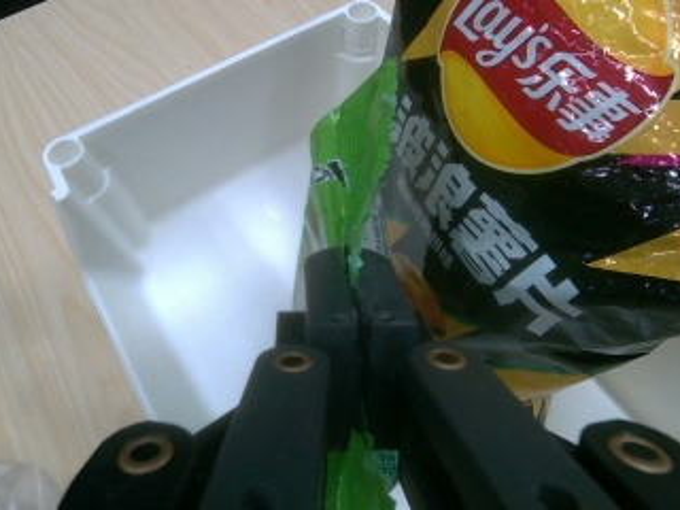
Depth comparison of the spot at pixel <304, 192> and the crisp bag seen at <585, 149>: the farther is the spot at pixel <304, 192>.
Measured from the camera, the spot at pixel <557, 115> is 5 inches away.
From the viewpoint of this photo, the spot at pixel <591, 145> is 5 inches away.
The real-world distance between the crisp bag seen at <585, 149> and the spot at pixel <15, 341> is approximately 11 inches.
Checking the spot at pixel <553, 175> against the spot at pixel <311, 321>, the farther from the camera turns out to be the spot at pixel <553, 175>.
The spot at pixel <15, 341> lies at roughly 10 inches from the camera.
